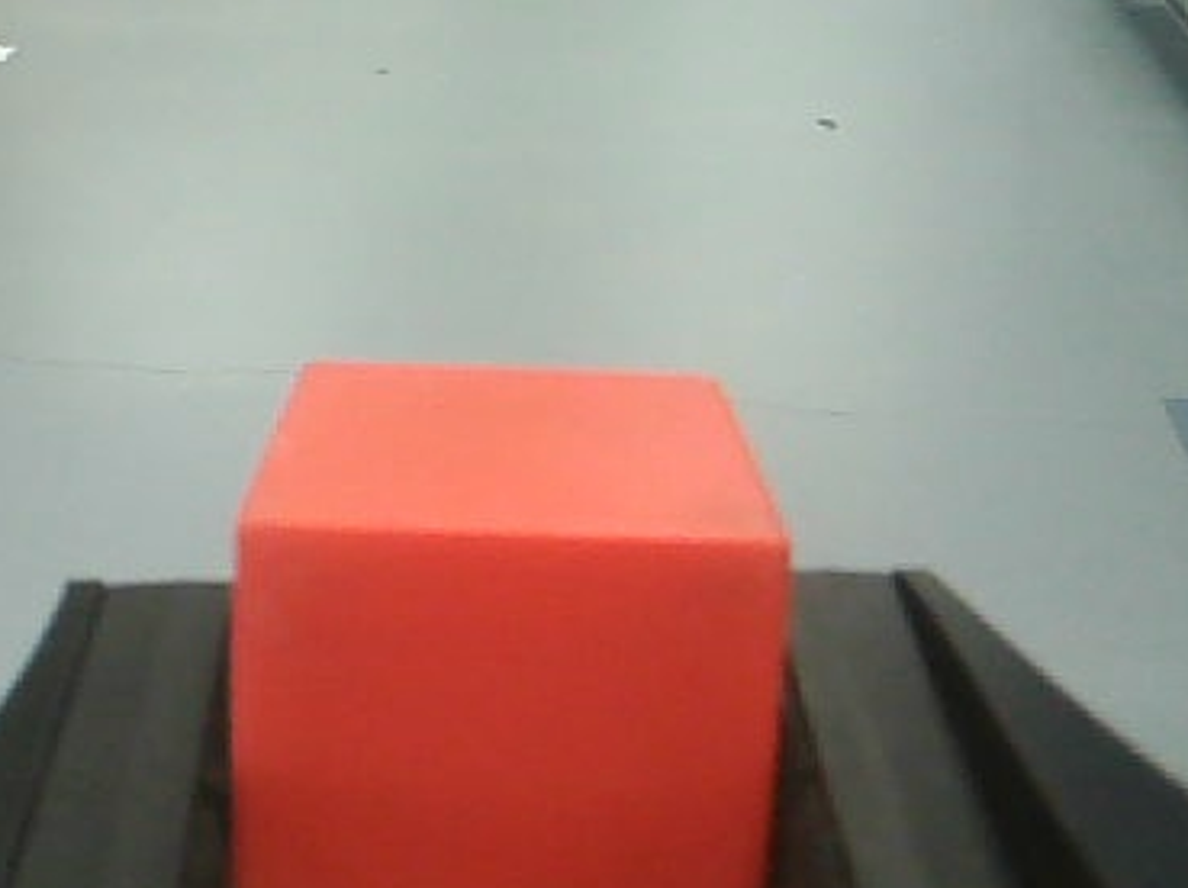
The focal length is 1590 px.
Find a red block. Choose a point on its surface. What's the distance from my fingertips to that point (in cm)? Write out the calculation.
Where the fingertips would meet: at (500, 646), depth: about 12.0 cm
Red block: at (513, 609), depth: about 9.9 cm
Forward = object depth - fingertip depth = 9.9 - 12.0 = -2.1 cm
Right of the fingertips: about 0.1 cm
Down from the fingertips: about -0.8 cm
Total distance = sqrt(forward^2 + right^2 + down^2) = sqrt((-2.1)^2 + 0.1^2 + (-0.8)^2) = 2.2 cm
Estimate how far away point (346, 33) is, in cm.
274.5
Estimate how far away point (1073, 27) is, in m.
2.653
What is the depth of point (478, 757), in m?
0.105
